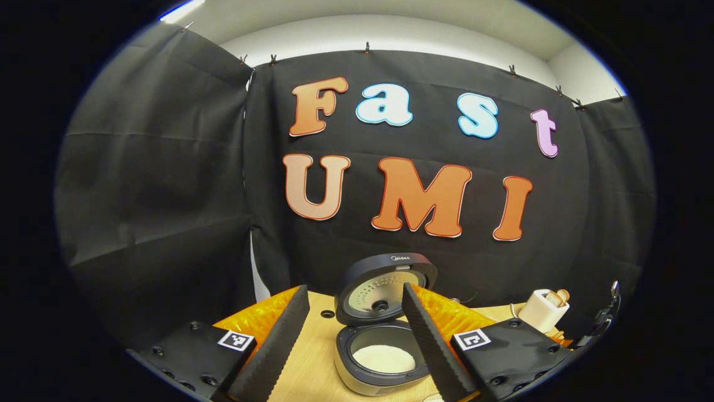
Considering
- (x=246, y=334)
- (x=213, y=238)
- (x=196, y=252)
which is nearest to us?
(x=246, y=334)

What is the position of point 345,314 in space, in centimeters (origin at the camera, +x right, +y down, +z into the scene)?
(-2.6, 29.9, 39.9)

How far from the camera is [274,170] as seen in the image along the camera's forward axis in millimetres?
922

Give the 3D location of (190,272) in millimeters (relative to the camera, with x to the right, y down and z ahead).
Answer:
(-646, 316, 534)

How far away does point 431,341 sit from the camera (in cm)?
7.4

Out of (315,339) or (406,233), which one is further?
(406,233)

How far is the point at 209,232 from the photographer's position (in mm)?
667

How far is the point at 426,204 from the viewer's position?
74.1cm

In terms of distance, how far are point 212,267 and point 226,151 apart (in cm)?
60.2

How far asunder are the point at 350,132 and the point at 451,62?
2.177 ft

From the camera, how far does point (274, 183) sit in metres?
0.932

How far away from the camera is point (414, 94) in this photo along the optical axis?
719mm

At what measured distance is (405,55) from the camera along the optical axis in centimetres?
70.6

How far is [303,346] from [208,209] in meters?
0.696

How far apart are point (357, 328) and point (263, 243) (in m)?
0.761

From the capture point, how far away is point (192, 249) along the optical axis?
22.34 inches

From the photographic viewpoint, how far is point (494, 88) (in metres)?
0.633

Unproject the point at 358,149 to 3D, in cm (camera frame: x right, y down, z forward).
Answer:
(0.7, -23.6, 78.4)

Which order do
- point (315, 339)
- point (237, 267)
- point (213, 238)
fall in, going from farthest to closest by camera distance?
point (237, 267), point (213, 238), point (315, 339)

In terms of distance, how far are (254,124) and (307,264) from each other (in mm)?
872

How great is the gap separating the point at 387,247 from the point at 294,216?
45.7 centimetres

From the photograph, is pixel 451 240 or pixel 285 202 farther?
pixel 285 202

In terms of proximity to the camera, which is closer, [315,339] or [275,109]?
[315,339]
